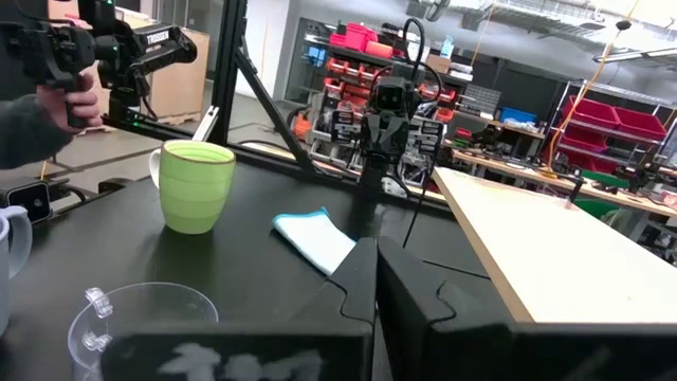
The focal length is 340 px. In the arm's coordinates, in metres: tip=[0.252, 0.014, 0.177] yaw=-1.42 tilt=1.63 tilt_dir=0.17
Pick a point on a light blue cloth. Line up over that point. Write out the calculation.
Light blue cloth: pixel (315, 237)
Going straight down, the gripper lands: below the picture
Error right in the picture ~ -0.010 m
Error up in the picture ~ 0.363 m
Picture right, in the arm's axes = (cos(yaw), sin(yaw)) = (cos(-1.42), sin(-1.42)) = (0.150, -0.989)
Picture up, in the arm's axes = (-sin(yaw), cos(yaw)) = (0.989, 0.150)
Move = error right * picture right + error up * picture up = -0.010 * (0.150, -0.989) + 0.363 * (0.989, 0.150) = (0.358, 0.064) m
New position = tip + move = (0.252, 0.014) + (0.358, 0.064) = (0.610, 0.078) m
Length of the move = sqrt(0.358**2 + 0.064**2) = 0.364 m
Lined up before moving (within 0.02 m)? 0.364 >= 0.02, so no
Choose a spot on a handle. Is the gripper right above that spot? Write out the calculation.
Handle: pixel (15, 213)
Going straight down, the gripper lands: below the picture
Error right in the picture ~ -0.243 m
Error up in the picture ~ 0.142 m
Picture right, in the arm's axes = (cos(yaw), sin(yaw)) = (cos(-1.42), sin(-1.42)) = (0.150, -0.989)
Picture up, in the arm's axes = (-sin(yaw), cos(yaw)) = (0.989, 0.150)
Move = error right * picture right + error up * picture up = -0.243 * (0.150, -0.989) + 0.142 * (0.989, 0.150) = (0.104, 0.262) m
New position = tip + move = (0.252, 0.014) + (0.104, 0.262) = (0.356, 0.276) m
Length of the move = sqrt(0.104**2 + 0.262**2) = 0.282 m
Lined up (within 0.02 m)? 0.282 >= 0.02, so no
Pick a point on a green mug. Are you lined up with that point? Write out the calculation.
Green mug: pixel (191, 165)
Going straight down, the gripper lands: below the picture
Error right in the picture ~ -0.175 m
Error up in the picture ~ 0.298 m
Picture right, in the arm's axes = (cos(yaw), sin(yaw)) = (cos(-1.42), sin(-1.42)) = (0.150, -0.989)
Picture up, in the arm's axes = (-sin(yaw), cos(yaw)) = (0.989, 0.150)
Move = error right * picture right + error up * picture up = -0.175 * (0.150, -0.989) + 0.298 * (0.989, 0.150) = (0.268, 0.218) m
New position = tip + move = (0.252, 0.014) + (0.268, 0.218) = (0.520, 0.232) m
Length of the move = sqrt(0.268**2 + 0.218**2) = 0.345 m
Lined up (within 0.02 m)? 0.345 >= 0.02, so no
